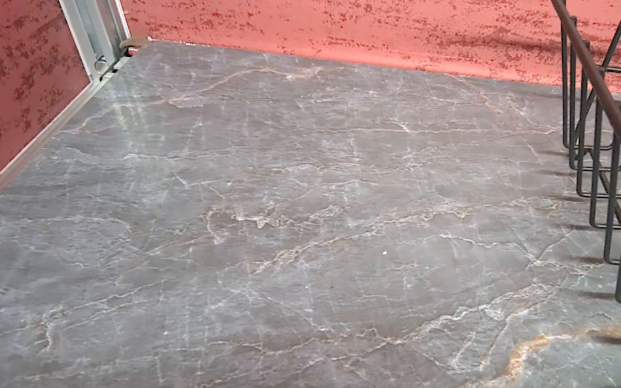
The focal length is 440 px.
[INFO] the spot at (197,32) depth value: 47 cm
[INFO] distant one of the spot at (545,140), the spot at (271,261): the spot at (545,140)
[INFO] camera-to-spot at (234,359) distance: 22 cm
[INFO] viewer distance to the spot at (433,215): 27 cm
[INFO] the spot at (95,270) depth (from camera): 26 cm
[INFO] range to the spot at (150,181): 31 cm
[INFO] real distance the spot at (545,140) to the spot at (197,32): 35 cm
